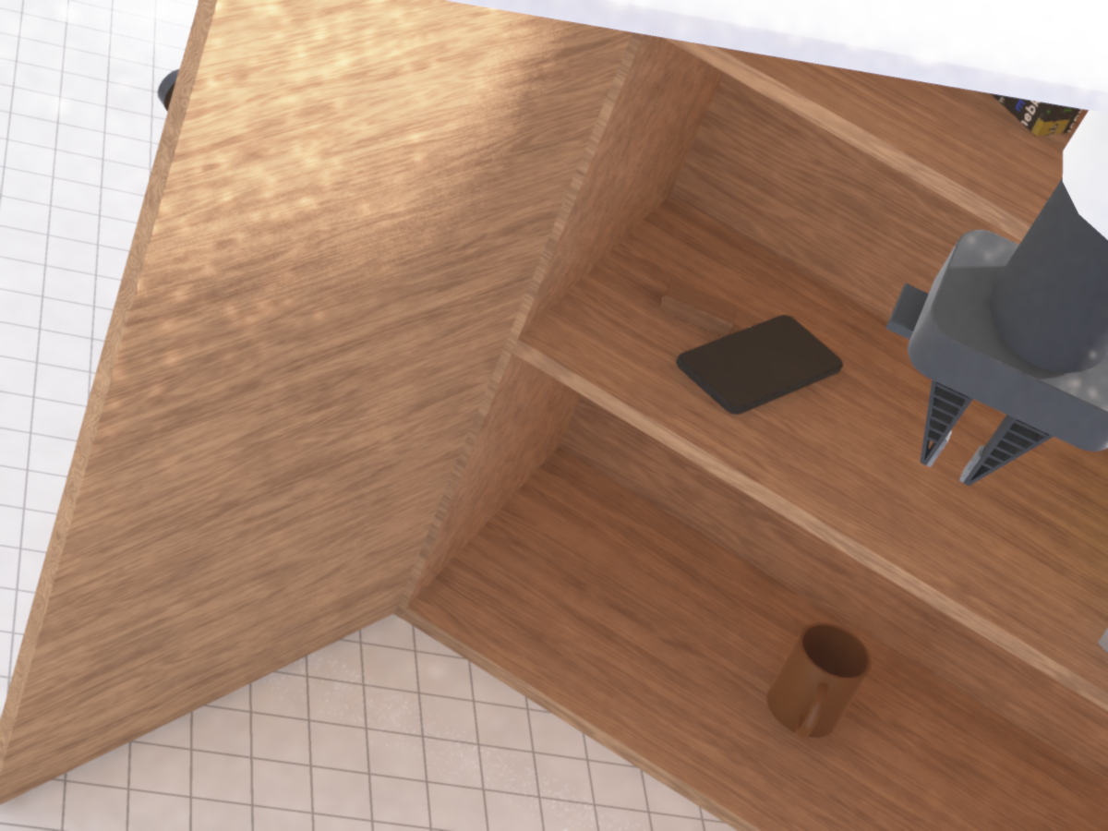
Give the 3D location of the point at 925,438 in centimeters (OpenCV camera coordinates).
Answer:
(13.6, 0.8, 86.2)

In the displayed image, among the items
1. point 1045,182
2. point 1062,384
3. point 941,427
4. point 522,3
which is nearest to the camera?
point 522,3

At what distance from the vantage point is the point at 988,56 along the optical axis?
20.76 inches

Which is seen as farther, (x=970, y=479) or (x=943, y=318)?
(x=970, y=479)

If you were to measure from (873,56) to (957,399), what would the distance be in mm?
351

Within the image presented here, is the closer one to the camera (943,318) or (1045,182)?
(943,318)

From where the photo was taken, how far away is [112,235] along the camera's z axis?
230.7 cm

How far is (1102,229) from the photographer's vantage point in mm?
709

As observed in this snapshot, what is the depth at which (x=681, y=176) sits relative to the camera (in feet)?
6.785

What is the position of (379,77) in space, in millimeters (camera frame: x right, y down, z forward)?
(-109, -212, 1480)

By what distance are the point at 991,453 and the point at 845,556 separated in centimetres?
133.0

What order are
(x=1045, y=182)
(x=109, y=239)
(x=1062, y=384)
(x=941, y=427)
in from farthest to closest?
(x=109, y=239)
(x=1045, y=182)
(x=941, y=427)
(x=1062, y=384)

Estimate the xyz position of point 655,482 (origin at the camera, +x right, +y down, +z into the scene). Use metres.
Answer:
(0.096, 0.063, 2.233)

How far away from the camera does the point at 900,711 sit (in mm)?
2138

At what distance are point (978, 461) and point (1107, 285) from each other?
0.467 feet

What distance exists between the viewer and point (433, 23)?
4.869 feet

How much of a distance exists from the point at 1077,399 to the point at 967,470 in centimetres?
9.8

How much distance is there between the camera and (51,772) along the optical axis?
1768 millimetres

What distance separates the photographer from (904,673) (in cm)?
218.0

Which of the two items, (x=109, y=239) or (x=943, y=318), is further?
(x=109, y=239)

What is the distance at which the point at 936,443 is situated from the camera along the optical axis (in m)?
0.862

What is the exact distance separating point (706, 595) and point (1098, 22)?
1.644 m

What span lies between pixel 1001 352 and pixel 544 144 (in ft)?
3.075
